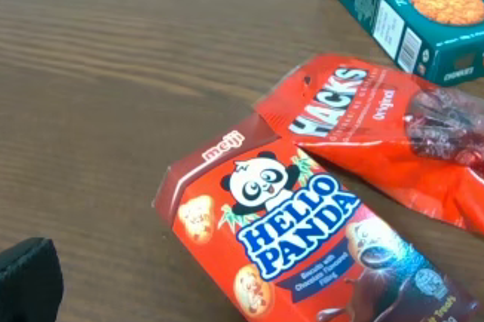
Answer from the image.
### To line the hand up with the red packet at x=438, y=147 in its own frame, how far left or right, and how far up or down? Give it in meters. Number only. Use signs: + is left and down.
(-0.084, 0.062)

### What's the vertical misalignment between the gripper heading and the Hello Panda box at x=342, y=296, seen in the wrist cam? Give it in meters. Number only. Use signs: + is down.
0.083

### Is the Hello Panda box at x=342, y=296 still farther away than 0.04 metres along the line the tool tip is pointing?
yes

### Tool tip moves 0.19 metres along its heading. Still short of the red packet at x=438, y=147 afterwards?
no

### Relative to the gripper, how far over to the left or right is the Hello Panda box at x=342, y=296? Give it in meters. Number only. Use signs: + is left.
-0.026

